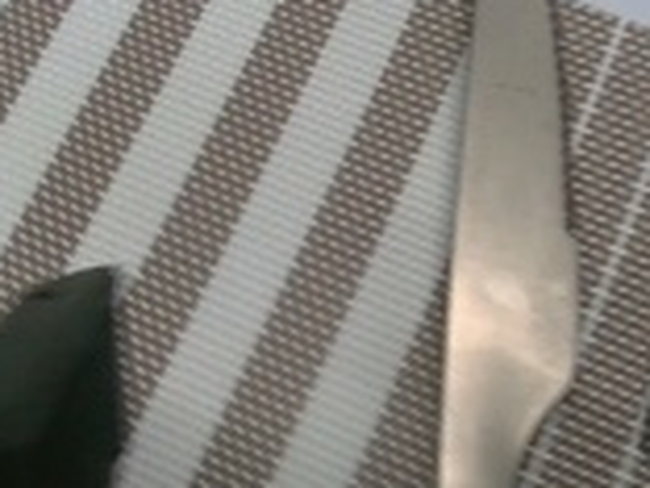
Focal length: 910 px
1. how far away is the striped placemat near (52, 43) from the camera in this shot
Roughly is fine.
around 16 cm
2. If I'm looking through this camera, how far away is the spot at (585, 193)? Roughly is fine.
around 15 cm
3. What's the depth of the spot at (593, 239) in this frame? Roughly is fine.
around 15 cm
